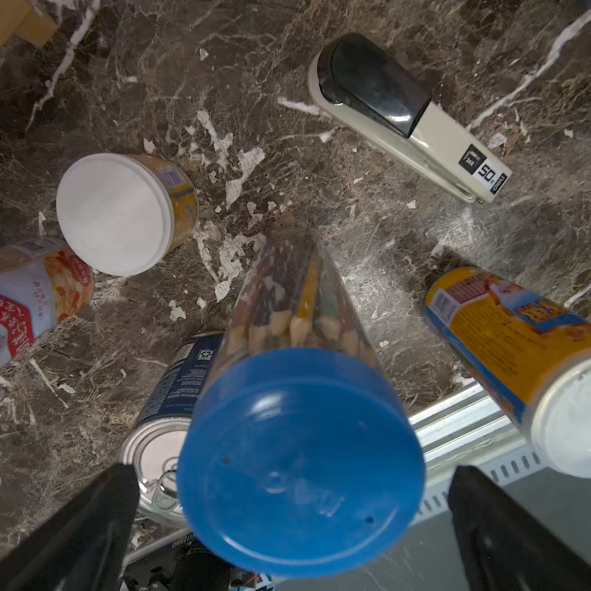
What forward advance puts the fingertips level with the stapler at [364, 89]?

Roughly 15.9 centimeters.

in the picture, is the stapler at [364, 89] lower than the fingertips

No.

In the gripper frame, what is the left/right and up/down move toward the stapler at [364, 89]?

Right 4.1 centimeters / up 10.1 centimeters.

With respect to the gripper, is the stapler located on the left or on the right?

Right.

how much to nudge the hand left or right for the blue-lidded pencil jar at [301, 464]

Right 0.2 centimeters.

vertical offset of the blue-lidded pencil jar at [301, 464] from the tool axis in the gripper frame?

Up 1.8 centimeters.

